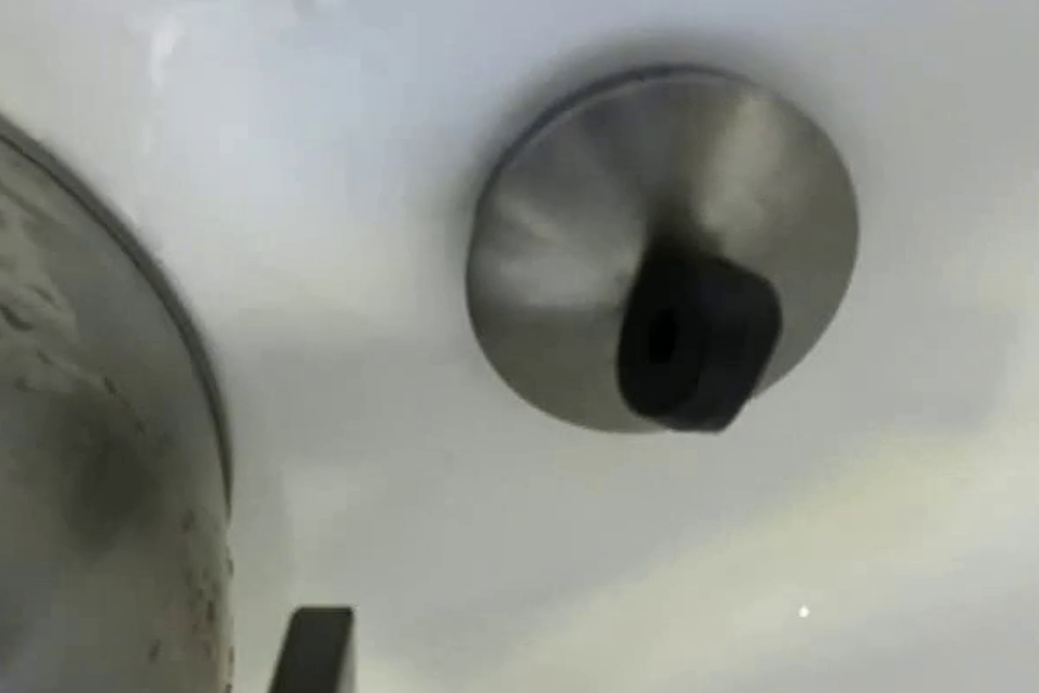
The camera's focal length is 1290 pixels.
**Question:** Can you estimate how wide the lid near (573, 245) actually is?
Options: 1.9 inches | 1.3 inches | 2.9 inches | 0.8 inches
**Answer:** 2.9 inches

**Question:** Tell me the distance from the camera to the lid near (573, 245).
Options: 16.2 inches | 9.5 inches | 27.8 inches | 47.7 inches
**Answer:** 9.5 inches

